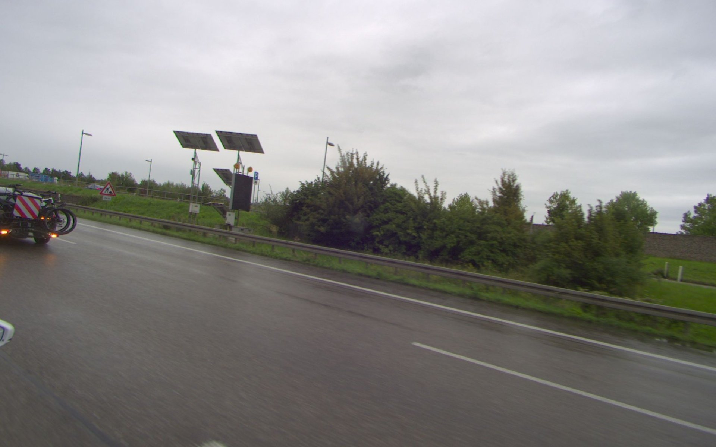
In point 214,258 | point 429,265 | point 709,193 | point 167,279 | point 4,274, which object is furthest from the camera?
point 709,193

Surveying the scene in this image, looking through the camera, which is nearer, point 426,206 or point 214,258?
point 214,258

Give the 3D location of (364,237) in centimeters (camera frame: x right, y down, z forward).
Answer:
(29, 20, 2058)

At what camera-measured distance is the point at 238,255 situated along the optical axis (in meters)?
14.8

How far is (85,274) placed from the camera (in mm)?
7312

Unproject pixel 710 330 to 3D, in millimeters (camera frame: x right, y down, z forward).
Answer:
(10687, 2847, 11201)

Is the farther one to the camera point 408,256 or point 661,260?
point 661,260

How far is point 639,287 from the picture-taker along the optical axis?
563 inches

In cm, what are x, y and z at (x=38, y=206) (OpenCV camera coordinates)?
(-759, -61, 868)

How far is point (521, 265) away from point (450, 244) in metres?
3.17

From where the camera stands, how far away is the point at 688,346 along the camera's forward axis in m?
9.31

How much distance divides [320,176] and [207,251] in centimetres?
1005

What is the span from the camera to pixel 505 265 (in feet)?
53.1

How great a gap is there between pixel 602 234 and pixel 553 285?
250 centimetres

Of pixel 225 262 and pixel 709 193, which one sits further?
pixel 709 193

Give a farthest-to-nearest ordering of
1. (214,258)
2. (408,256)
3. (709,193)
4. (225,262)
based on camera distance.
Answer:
(709,193), (408,256), (214,258), (225,262)

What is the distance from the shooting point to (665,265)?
2886 centimetres

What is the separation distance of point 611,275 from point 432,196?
8396 millimetres

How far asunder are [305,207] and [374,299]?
11.8 metres

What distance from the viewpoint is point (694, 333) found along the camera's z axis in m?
9.83

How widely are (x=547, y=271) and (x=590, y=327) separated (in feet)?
11.7

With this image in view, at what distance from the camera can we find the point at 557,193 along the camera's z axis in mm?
62068

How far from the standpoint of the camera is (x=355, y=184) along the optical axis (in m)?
21.1
